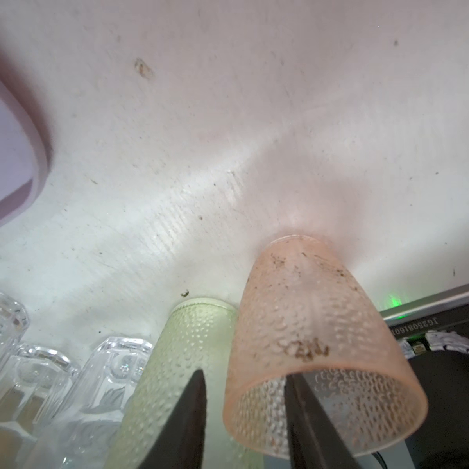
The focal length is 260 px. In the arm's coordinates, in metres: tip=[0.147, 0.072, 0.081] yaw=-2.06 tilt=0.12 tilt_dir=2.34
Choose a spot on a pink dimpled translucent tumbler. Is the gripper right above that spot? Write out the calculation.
Pink dimpled translucent tumbler: pixel (312, 328)
Going straight down, the gripper lands at: (251, 250)
Gap right in the image ≈ 0.023 m
Gap up in the image ≈ 0.018 m, ignoring height (the point only appears below the landing spot because of the viewpoint)
Image right, in the arm's axes = (cos(yaw), sin(yaw)) = (cos(-2.06), sin(-2.06)) = (-0.470, -0.883)
Image up, in the arm's axes = (-sin(yaw), cos(yaw)) = (0.883, -0.470)
Move = gap right * image right + gap up * image up = 0.023 * (-0.470, -0.883) + 0.018 * (0.883, -0.470) = (0.005, -0.029) m
New position = tip + move = (0.147, 0.072) + (0.005, -0.029) = (0.152, 0.043) m
Length of the move = sqrt(0.005^2 + (-0.029)^2) = 0.029 m
Lined up (within 0.02 m)? 0.029 >= 0.02, so no
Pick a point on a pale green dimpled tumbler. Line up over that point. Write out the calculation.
Pale green dimpled tumbler: pixel (192, 346)
Going straight down, the gripper lands at: (251, 250)
Gap right in the image ≈ -0.033 m
Gap up in the image ≈ -0.037 m
Image right, in the arm's axes = (cos(yaw), sin(yaw)) = (cos(-2.06), sin(-2.06)) = (-0.470, -0.883)
Image up, in the arm's axes = (-sin(yaw), cos(yaw)) = (0.883, -0.470)
Move = gap right * image right + gap up * image up = -0.033 * (-0.470, -0.883) + (-0.037) * (0.883, -0.470) = (-0.017, 0.047) m
New position = tip + move = (0.147, 0.072) + (-0.017, 0.047) = (0.130, 0.119) m
Length of the move = sqrt((-0.017)^2 + 0.047^2) = 0.050 m
Lined up already (within 0.02 m)? 0.050 >= 0.02, so no
